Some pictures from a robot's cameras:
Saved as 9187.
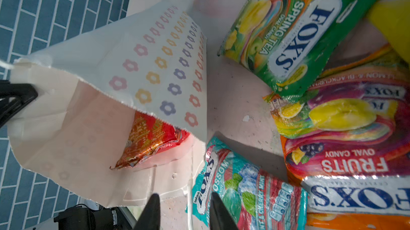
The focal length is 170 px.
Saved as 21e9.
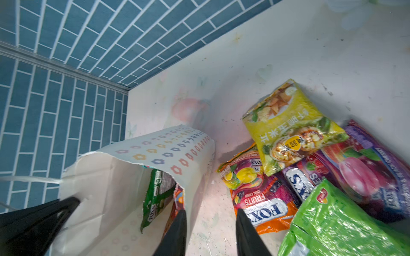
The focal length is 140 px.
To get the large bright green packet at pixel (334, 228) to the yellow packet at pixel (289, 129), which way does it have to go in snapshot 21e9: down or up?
Up.

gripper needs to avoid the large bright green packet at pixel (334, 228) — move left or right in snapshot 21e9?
Left.

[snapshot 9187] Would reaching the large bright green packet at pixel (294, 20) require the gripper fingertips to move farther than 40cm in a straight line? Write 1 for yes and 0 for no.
0

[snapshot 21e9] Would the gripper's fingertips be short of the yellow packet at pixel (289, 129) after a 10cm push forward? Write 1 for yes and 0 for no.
1

